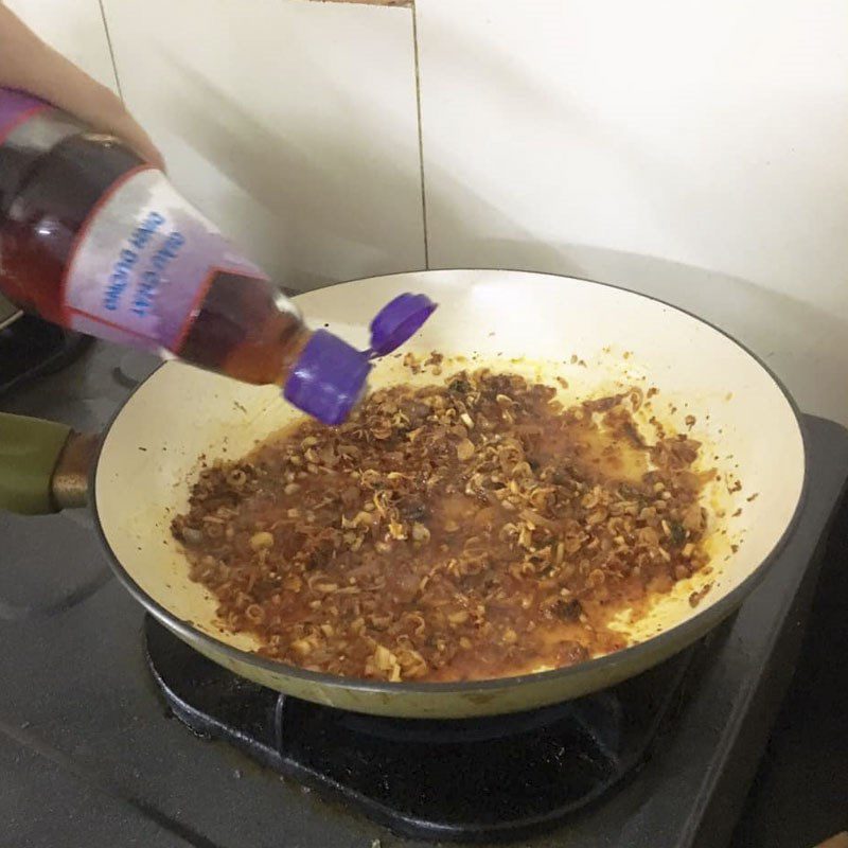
Where along the depth axis is the bottle label @ (144, 265), counting from the camera? No need to be exact.

0.49 m.

Would you say the purple bottle cap @ (347, 365) sits under 1 m away from the camera? Reply YES or NO.

YES.

what depth is the pan rim at
No need to be exact.

0.47 m.

